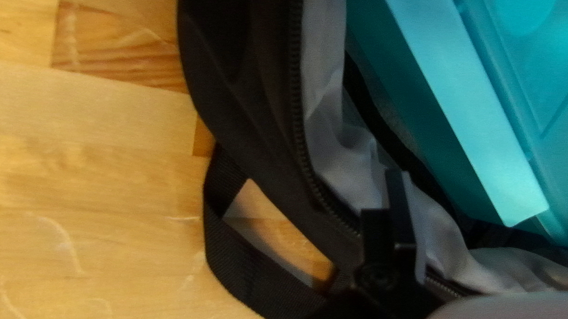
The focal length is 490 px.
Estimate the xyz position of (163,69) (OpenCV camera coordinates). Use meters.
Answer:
(-0.052, -0.040, 0.225)

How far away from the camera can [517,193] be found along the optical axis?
0.209 metres

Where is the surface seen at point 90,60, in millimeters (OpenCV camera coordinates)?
(-78, -40, 210)

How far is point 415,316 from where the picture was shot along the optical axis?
0.311 ft

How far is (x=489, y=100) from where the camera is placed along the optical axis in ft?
0.636

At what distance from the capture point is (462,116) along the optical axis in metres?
0.197

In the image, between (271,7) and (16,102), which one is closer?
(271,7)

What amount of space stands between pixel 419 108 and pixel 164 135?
0.381ft

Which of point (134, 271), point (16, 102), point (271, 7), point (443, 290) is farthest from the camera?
point (134, 271)

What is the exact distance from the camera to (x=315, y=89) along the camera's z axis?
0.522 ft

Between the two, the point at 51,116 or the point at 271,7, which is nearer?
the point at 271,7

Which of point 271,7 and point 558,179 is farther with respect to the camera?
point 558,179

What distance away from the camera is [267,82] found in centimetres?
16.3

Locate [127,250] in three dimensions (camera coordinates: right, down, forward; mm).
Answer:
(-66, 39, 218)

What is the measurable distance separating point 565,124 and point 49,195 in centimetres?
22.4

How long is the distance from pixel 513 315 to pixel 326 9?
112 millimetres

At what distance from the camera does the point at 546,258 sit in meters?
0.228

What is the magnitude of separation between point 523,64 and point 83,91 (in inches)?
7.18

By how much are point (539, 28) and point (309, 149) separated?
0.412 feet

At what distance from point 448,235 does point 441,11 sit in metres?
0.086

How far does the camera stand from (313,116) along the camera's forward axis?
16.0 cm

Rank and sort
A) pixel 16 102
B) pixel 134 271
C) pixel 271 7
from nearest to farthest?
pixel 271 7, pixel 16 102, pixel 134 271

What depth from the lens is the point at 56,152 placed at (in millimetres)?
205
